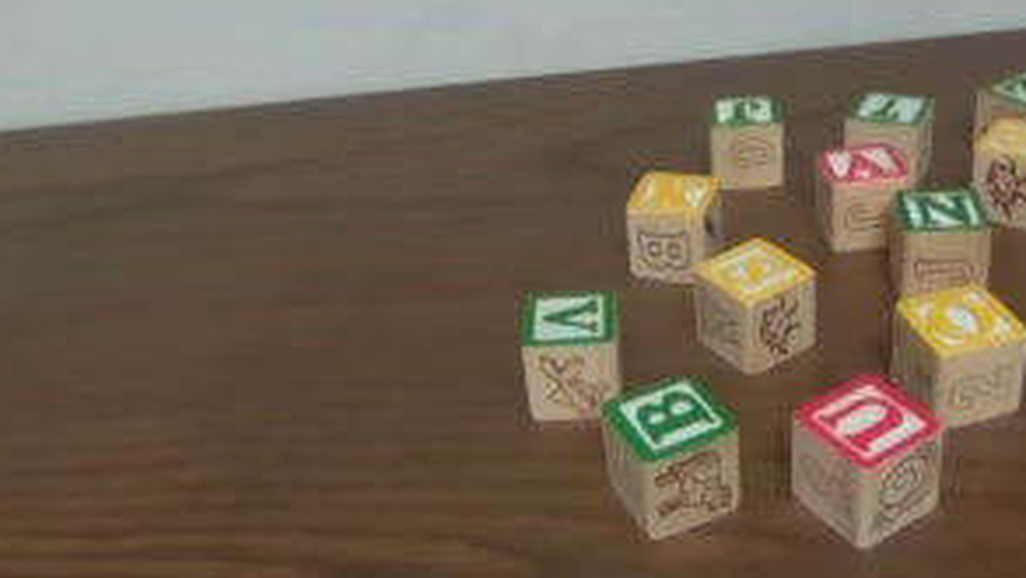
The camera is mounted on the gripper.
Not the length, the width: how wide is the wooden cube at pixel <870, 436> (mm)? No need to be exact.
45 millimetres

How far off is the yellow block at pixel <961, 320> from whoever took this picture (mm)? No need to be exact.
344 millimetres

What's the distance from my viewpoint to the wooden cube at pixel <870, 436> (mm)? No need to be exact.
306 millimetres

